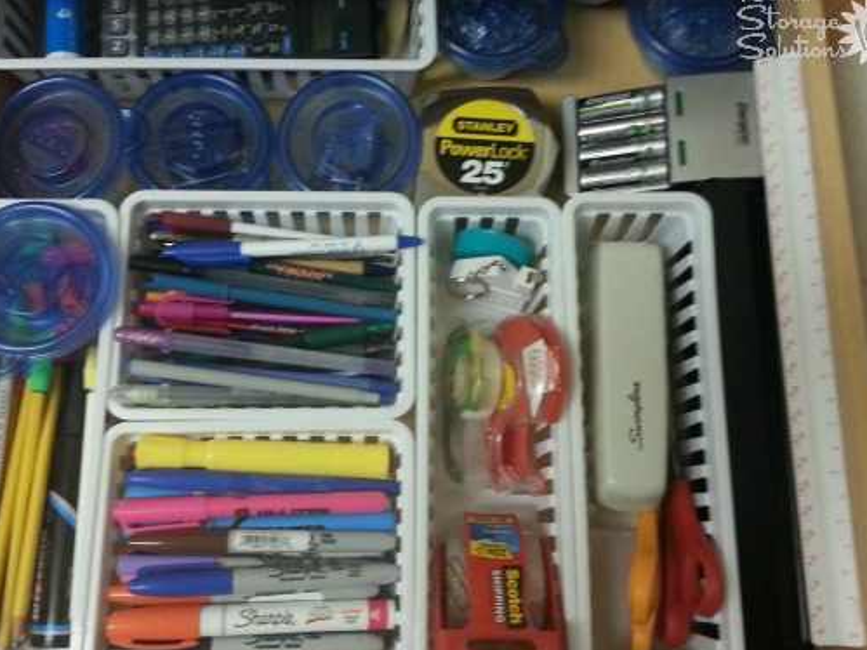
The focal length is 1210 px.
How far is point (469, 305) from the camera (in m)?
0.67
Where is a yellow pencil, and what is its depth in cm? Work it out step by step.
Pixel: (35, 513)
Edge pixels: (14, 638), (59, 367)
Size in the image = sqrt((59 - 14)**2 + (638 - 367)**2) = 275 px
Actual size ~ 13.6 cm
Depth = focal length * actual size / size in the image = 1210 * 13.6 / 275 = 59.8 cm
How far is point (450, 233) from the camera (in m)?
0.65
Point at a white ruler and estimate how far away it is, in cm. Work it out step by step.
Pixel: (807, 358)
Edge pixels: (775, 61), (843, 645)
Size in the image = sqrt((843 - 775)**2 + (645 - 61)**2) = 588 px
Actual size ~ 29.3 cm
Depth = focal length * actual size / size in the image = 1210 * 29.3 / 588 = 60.3 cm
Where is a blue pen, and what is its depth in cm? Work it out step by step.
Pixel: (245, 484)
Edge pixels: (124, 480), (398, 487)
Size in the image = sqrt((398 - 124)**2 + (487 - 480)**2) = 274 px
Actual size ~ 13.6 cm
Depth = focal length * actual size / size in the image = 1210 * 13.6 / 274 = 60.1 cm
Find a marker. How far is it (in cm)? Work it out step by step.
Pixel: (244, 621)
Edge pixels: (108, 628), (397, 614)
Size in the image = sqrt((397 - 108)**2 + (628 - 614)**2) = 289 px
Actual size ~ 13.9 cm
Depth = focal length * actual size / size in the image = 1210 * 13.9 / 289 = 58.2 cm
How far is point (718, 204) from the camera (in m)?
0.64
